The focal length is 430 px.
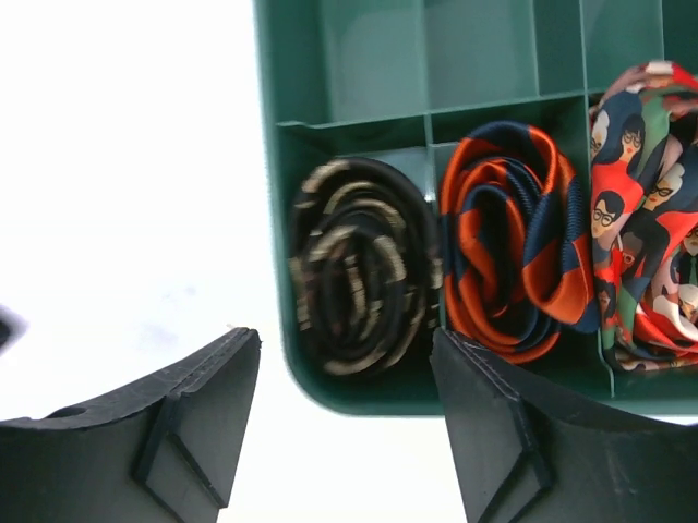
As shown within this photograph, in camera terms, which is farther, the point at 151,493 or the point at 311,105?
the point at 311,105

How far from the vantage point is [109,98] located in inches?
10.74

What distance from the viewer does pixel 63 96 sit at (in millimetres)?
279

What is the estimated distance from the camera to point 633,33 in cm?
21.3

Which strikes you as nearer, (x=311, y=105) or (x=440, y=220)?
(x=440, y=220)

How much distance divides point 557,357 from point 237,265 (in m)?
0.183

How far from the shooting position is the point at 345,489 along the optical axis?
263 millimetres

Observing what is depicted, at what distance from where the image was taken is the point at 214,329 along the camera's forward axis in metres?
0.272

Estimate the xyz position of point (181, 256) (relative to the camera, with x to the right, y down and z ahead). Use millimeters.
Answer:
(-105, -2, 272)

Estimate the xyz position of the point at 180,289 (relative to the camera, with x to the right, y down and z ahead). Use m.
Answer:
(-0.106, 0.019, 0.274)

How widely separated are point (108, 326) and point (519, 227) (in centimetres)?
26.3

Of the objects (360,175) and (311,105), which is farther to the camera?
(311,105)

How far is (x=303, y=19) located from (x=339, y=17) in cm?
3.5

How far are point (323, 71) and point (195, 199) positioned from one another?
10.9cm

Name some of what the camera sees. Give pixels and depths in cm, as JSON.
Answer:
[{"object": "dark green tray", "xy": [277, 207], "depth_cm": 16.9}]

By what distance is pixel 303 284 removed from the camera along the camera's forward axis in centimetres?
16.9

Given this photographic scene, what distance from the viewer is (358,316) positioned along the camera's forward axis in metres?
0.171

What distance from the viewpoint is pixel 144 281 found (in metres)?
0.278
